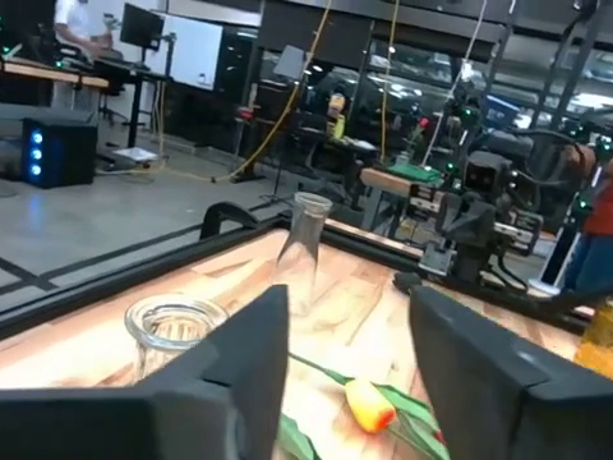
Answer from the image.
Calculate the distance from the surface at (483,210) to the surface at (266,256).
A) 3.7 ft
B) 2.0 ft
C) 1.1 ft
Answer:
C) 1.1 ft
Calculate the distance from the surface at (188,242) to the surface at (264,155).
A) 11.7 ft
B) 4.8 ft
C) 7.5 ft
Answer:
C) 7.5 ft
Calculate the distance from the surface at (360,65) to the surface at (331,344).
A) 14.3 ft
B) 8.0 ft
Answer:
A) 14.3 ft
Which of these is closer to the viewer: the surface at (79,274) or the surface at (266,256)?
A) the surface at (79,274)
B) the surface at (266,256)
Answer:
B) the surface at (266,256)
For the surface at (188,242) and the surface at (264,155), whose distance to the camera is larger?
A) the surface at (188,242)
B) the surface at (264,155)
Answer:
B) the surface at (264,155)
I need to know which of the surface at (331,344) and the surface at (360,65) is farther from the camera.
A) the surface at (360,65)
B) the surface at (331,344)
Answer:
A) the surface at (360,65)
